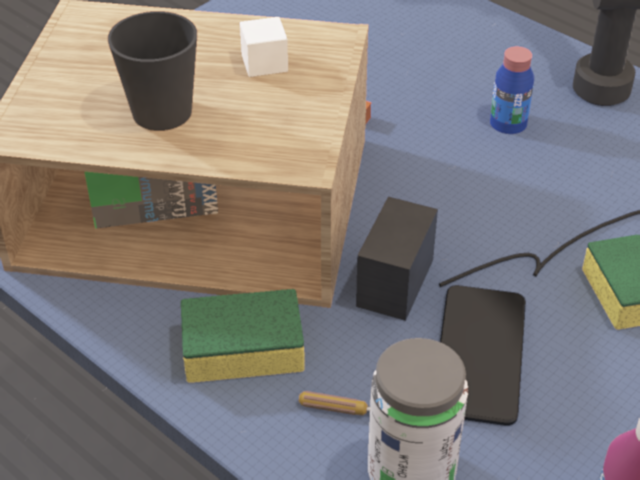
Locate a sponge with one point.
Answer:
(616, 278)

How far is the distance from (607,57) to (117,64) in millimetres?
592

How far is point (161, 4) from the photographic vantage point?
3237 millimetres

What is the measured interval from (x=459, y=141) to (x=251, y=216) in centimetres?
26.8

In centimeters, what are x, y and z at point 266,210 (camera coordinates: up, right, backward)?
(3.1, -5.6, -119.1)

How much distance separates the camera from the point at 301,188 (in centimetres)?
100.1

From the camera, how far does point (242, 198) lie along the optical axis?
3.952 ft

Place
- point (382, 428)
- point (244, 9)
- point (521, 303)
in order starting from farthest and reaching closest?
1. point (244, 9)
2. point (521, 303)
3. point (382, 428)

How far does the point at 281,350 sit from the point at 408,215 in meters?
0.187

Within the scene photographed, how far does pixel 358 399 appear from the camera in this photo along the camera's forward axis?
3.352 feet

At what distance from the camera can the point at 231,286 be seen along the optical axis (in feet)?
3.646

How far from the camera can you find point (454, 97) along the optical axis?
134.7 centimetres

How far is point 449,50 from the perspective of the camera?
1.418 metres

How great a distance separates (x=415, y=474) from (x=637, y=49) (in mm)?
2408

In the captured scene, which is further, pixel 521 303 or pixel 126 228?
pixel 126 228

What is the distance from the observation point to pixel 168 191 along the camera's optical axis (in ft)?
3.786

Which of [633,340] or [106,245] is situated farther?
[106,245]

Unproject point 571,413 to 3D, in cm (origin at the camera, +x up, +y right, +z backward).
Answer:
(-15.5, 22.5, -101.0)
